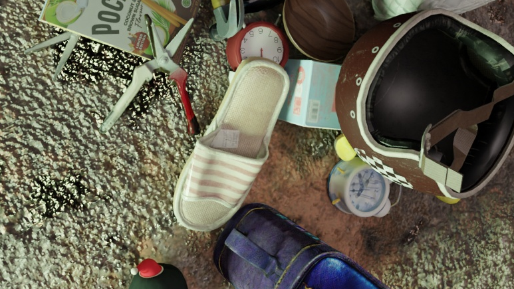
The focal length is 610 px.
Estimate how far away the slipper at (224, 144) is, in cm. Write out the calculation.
Opposite edges: (276, 63), (190, 229)
Real span across the line of sight: about 25.9 cm
Span in the image = sqrt((276 - 190)^2 + (229 - 63)^2) = 187 px
Distance = focal length * real span / span in the image = 610 * 25.9 / 187 = 84.5 cm
